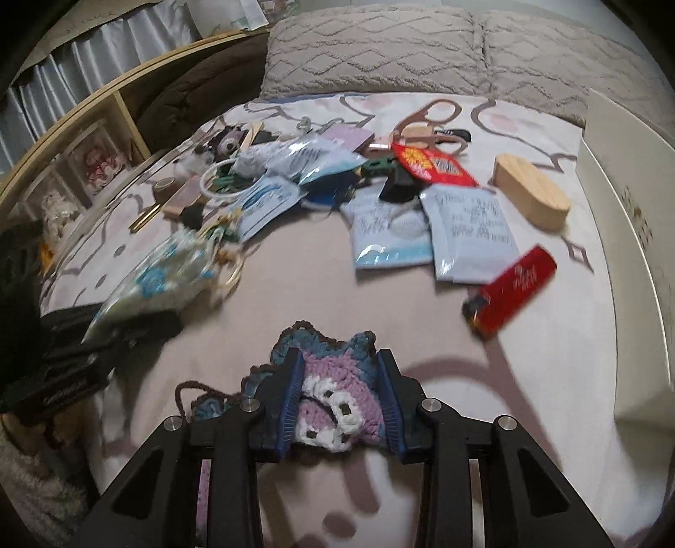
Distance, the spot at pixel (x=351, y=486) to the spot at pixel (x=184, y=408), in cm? 10.3 cm
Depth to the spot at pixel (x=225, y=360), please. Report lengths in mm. 139 mm
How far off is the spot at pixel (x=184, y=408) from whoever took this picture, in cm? 12.2 cm
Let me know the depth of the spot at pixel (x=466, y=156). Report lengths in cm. 23.1 cm
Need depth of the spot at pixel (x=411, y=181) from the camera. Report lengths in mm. 179 mm
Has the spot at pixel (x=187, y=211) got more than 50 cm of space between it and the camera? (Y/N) N
